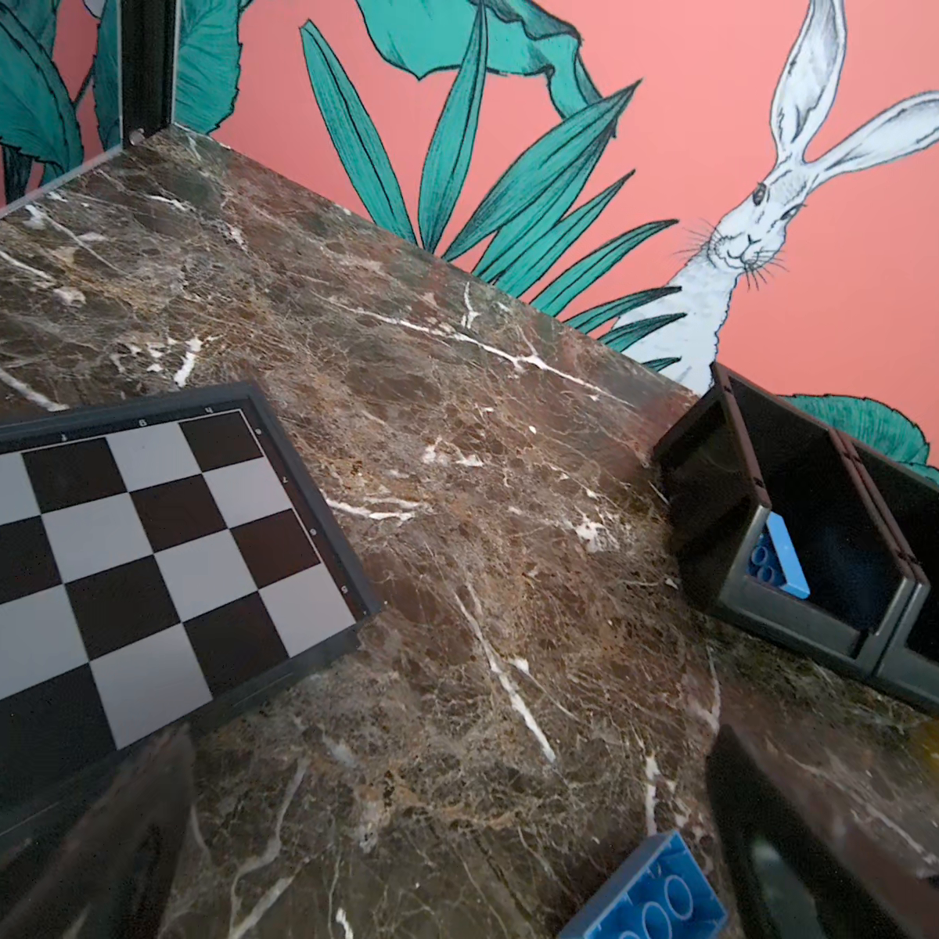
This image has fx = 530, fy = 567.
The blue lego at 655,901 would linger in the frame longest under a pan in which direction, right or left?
right
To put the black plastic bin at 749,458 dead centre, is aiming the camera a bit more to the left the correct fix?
no
